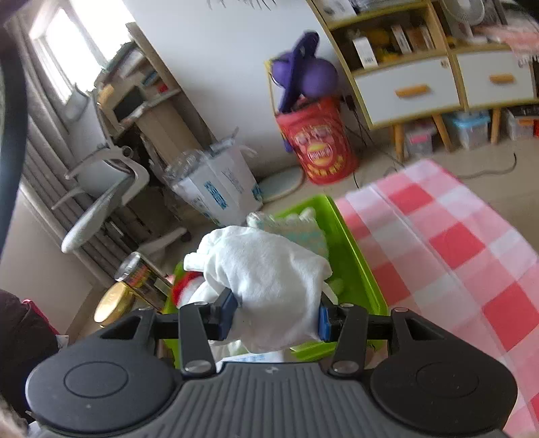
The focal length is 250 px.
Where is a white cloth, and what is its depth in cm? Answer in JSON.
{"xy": [276, 279], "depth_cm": 12.0}
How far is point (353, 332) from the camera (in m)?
0.07
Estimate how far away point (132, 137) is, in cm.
107.1
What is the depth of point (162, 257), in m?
1.35
